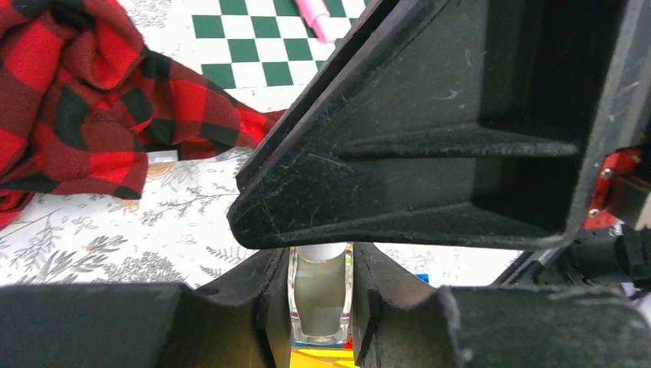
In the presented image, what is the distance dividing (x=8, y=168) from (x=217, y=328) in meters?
0.31

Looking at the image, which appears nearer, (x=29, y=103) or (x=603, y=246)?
(x=29, y=103)

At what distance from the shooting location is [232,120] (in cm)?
33.3

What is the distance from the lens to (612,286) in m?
0.45

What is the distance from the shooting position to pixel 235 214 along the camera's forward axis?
0.08 m

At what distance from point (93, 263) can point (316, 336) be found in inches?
11.58

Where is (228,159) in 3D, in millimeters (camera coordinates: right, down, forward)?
(-112, -31, 375)

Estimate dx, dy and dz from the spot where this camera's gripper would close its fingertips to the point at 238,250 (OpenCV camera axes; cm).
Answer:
(-9.2, 4.8, 19.9)

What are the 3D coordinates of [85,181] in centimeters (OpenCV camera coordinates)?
(-19.2, -0.5, 26.0)

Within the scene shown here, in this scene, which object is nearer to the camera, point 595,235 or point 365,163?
point 365,163

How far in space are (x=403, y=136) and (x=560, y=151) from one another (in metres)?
0.03

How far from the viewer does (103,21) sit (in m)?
0.23

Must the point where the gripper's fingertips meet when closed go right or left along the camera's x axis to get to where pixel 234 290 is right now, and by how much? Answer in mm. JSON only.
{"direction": "left", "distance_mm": 19}

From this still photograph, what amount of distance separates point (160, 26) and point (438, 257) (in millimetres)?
450

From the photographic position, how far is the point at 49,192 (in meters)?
0.25

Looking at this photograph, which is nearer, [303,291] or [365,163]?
[365,163]

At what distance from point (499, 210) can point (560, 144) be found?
0.074 ft

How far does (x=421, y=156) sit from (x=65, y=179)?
30.6 centimetres

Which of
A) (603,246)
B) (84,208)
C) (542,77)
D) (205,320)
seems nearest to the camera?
(205,320)

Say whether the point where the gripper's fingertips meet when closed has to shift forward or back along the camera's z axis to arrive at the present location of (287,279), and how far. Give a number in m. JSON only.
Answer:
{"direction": "back", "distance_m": 0.046}

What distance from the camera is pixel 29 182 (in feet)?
0.84

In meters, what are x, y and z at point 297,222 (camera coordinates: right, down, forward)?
(-0.008, 0.009, 0.084)

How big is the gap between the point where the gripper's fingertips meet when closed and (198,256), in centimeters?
23.2

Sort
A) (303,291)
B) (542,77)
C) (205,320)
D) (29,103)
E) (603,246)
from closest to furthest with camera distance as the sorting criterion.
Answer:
(205,320)
(542,77)
(303,291)
(29,103)
(603,246)

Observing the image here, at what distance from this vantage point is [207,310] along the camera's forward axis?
0.04 m

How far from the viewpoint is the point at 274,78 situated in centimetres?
42.5

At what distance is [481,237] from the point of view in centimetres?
7.8
